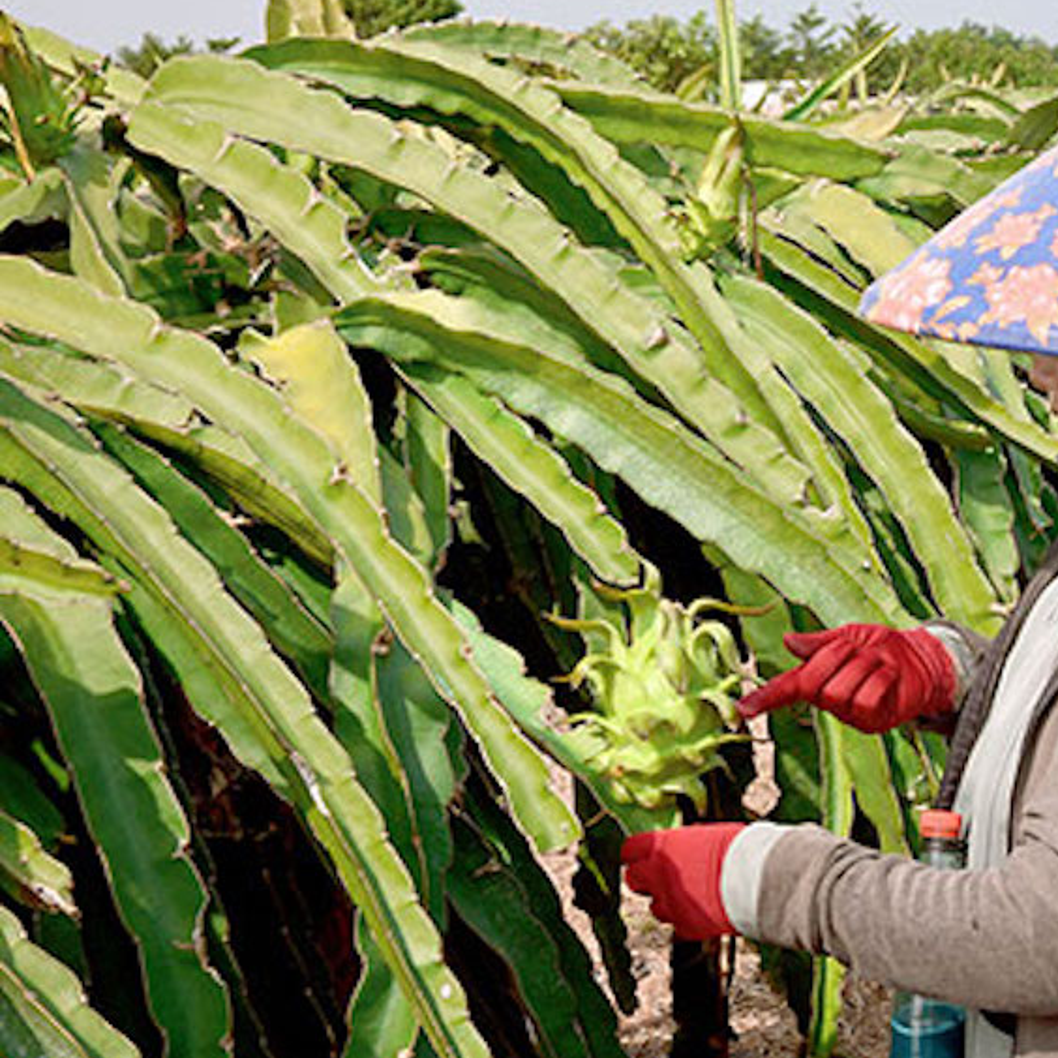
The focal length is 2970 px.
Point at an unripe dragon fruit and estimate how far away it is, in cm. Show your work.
Location: (657, 698)
Edge pixels: (651, 809), (659, 586)
Size in pixels = sqrt((659 - 651)**2 + (809 - 586)**2) = 223 px
Actual size ~ 15.0 cm
Distance from the camera = focal length * actual size / size in pixels = 2970 * 15.0 / 223 = 199.8 cm
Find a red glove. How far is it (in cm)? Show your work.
Location: (863, 676)
Edge pixels: (740, 700), (953, 674)
Size in pixels = sqrt((953 - 740)**2 + (700 - 674)**2) = 215 px
Actual size ~ 15.7 cm
Distance from the camera = focal length * actual size / size in pixels = 2970 * 15.7 / 215 = 216.9 cm
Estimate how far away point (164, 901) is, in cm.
184.5
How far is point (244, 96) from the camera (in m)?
2.270
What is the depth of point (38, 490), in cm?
188.3
